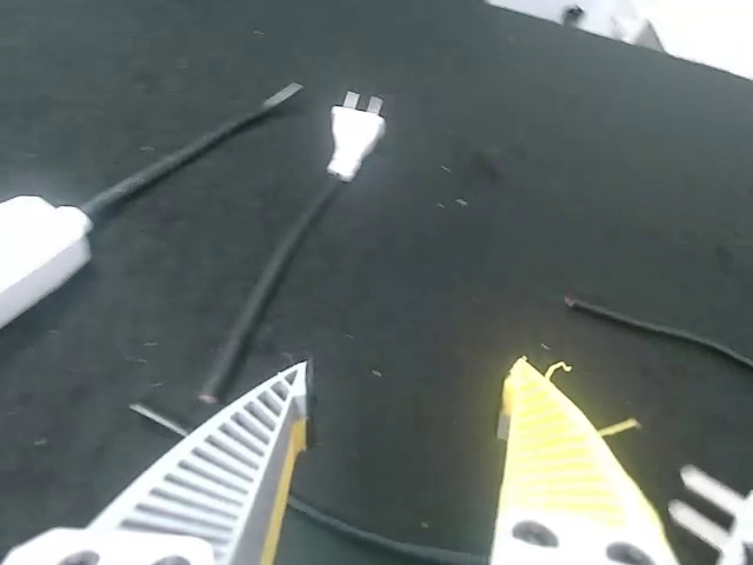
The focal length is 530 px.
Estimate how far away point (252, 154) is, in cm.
26.4
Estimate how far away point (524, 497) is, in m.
0.080
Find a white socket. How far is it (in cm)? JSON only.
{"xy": [30, 252], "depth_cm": 19.4}
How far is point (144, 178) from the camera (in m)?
0.241
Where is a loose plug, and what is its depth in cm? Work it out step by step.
Location: (354, 131)
Edges: (333, 135), (380, 138)
Apparent size = sqrt((380 - 333)**2 + (138 - 135)**2) = 47 px
Actual size ~ 2.6 cm
Distance = focal length * actual size / apparent size = 530 * 2.6 / 47 = 29.3 cm
